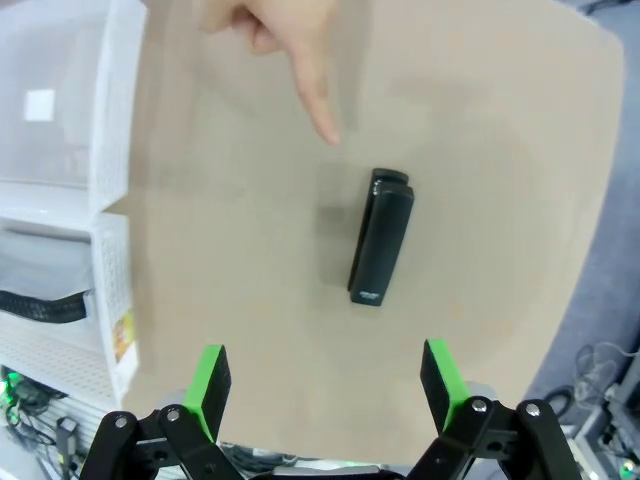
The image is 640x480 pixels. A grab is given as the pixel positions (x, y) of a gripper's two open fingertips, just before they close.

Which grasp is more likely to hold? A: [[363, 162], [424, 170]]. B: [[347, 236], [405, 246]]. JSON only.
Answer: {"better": "B", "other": "slips"}

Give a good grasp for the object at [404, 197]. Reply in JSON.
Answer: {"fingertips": [[348, 236], [405, 246]]}

